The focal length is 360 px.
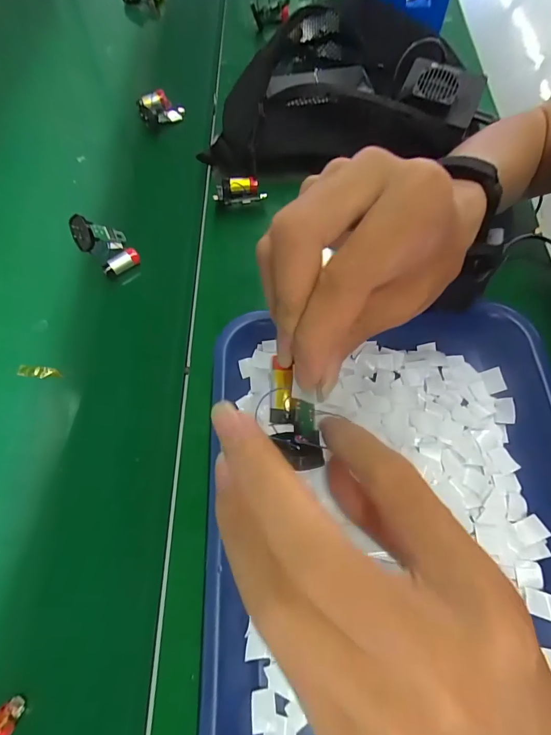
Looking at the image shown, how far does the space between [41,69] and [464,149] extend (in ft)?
4.472

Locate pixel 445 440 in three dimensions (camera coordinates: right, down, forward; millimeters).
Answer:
(130, 56, 276)

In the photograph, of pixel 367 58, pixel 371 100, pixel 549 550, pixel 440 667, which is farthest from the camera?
pixel 367 58

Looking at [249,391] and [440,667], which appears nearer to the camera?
[440,667]

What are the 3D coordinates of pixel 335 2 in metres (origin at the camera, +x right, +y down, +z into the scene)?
(0.061, -0.372, 0.371)

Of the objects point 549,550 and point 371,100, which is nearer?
point 549,550

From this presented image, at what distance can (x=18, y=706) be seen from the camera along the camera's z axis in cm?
22.3

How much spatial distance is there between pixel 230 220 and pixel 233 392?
0.203 meters

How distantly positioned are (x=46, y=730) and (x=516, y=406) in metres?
0.525

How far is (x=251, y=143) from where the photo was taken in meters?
0.368

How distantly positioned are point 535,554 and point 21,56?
5.172 ft

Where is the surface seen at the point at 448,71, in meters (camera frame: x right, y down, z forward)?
(0.171, -0.294, 0.362)

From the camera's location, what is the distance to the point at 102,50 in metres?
1.030

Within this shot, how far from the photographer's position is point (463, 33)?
55.1cm

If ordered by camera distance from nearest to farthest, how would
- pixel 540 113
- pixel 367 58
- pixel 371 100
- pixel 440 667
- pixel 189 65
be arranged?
pixel 440 667, pixel 540 113, pixel 371 100, pixel 367 58, pixel 189 65

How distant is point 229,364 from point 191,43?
0.709 m

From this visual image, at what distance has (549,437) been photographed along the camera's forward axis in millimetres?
268

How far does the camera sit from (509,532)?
251 millimetres

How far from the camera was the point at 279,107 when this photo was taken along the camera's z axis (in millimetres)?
367

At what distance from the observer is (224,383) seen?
0.283 meters

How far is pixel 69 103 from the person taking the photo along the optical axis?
1178mm

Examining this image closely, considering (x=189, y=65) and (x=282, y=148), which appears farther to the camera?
(x=189, y=65)

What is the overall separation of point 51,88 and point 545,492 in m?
1.596
